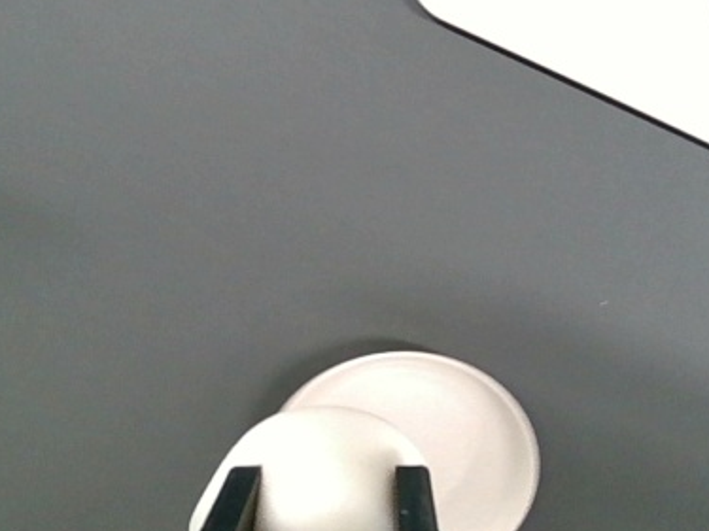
real distance pixel (84,392) to pixel (522,503): 33 cm
camera depth of pixel (84,392): 54 cm
pixel (10,93) vs pixel (197,428) closest: Pixel (10,93)
